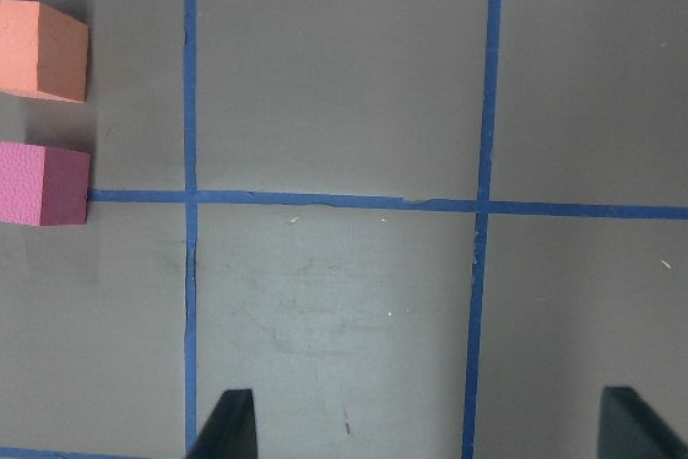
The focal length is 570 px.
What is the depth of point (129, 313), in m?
0.49
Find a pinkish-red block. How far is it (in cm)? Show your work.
Position in the image: (34, 183)
Opposite edges: (30, 225), (37, 146)
Apparent size = sqrt((37 - 30)^2 + (225 - 146)^2) = 79 px
Actual size ≈ 5.9 cm
Distance from the camera = focal length * actual size / apparent size = 570 * 5.9 / 79 = 42.6 cm
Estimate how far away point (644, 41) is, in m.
0.44
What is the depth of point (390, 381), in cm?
48.3
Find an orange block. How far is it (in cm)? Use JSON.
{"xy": [32, 50], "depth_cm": 41.0}
